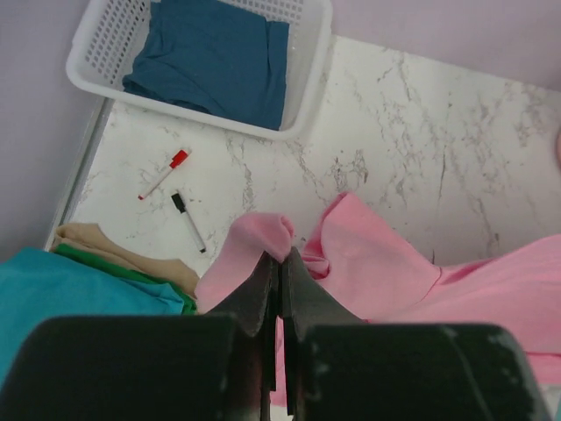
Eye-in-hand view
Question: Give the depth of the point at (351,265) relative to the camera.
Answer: ~0.258 m

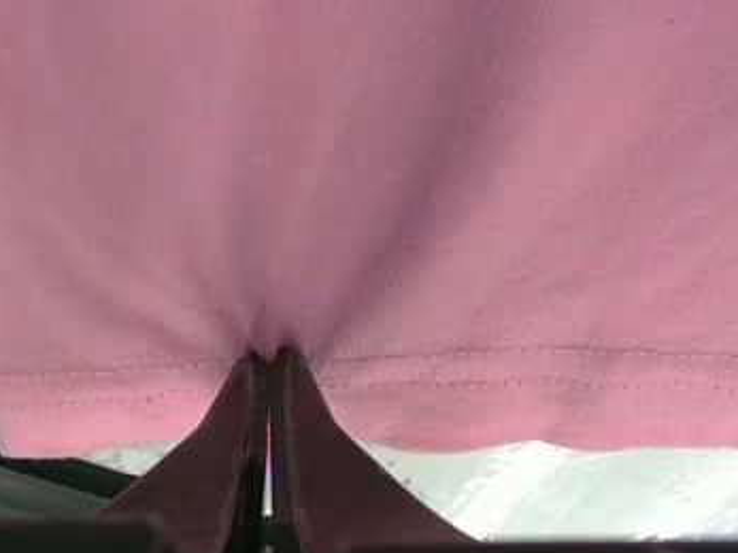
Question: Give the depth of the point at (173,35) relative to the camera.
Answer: ~0.111 m

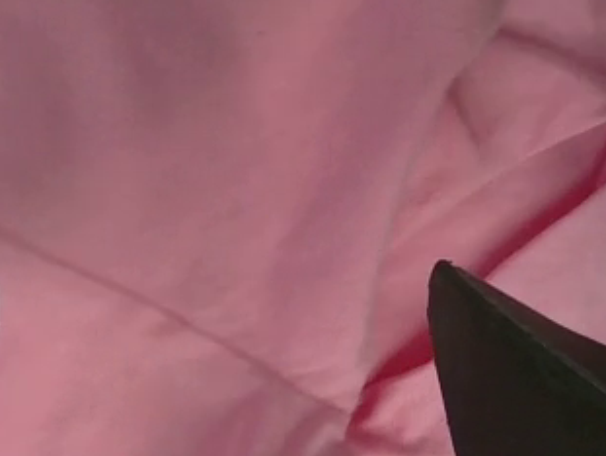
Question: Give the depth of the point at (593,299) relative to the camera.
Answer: ~0.277 m

